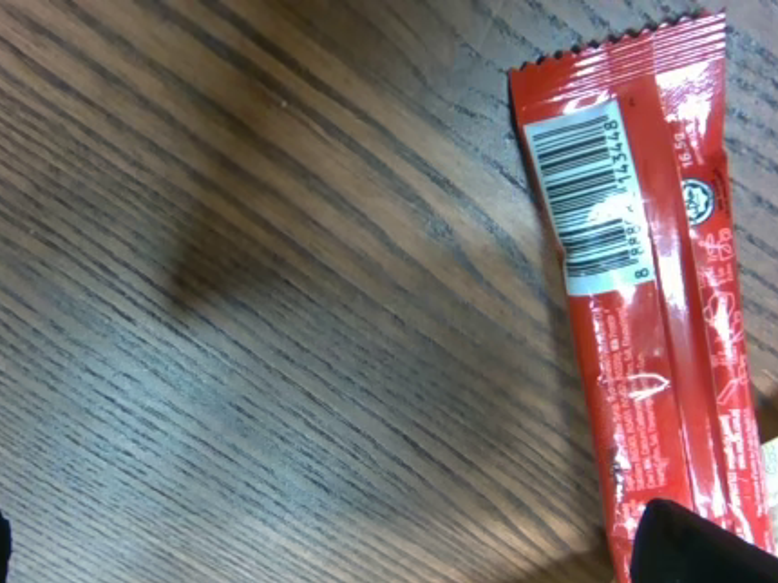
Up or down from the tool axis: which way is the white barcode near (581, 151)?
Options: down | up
up
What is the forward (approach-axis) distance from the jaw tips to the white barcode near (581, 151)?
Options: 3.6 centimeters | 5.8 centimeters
3.6 centimeters
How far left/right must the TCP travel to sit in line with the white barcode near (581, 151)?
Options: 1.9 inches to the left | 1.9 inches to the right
1.9 inches to the right
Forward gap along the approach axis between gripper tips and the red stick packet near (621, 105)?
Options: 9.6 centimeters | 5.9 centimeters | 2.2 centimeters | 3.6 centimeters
3.6 centimeters
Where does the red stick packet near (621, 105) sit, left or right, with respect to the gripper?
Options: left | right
right
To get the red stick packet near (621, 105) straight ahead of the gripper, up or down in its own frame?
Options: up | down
up
